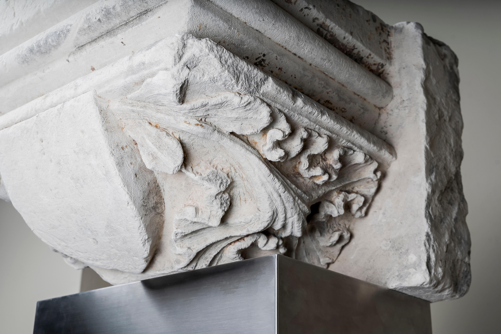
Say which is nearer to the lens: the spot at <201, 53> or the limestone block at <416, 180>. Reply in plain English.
the spot at <201, 53>
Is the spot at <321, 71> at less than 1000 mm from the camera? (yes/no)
yes
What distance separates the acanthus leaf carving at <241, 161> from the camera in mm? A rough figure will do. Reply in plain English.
I'd estimate 641 mm.
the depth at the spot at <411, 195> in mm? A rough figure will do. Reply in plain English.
Depth: 724 mm.
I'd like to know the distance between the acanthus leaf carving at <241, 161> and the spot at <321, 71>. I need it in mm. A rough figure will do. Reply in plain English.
Somewhere around 130 mm.
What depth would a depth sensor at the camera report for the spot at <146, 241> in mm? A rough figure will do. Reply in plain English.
670 mm or so.
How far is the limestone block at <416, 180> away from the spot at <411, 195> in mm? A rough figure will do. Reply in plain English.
Roughly 17 mm.
